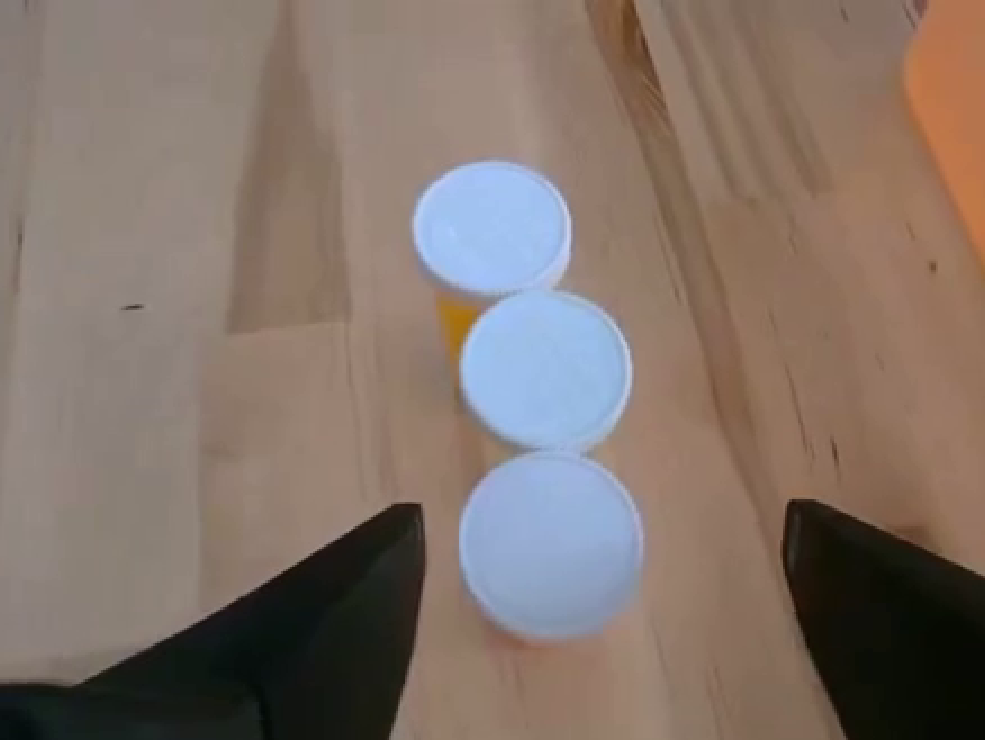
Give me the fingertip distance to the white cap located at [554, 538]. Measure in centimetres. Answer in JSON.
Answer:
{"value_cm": 1.2}
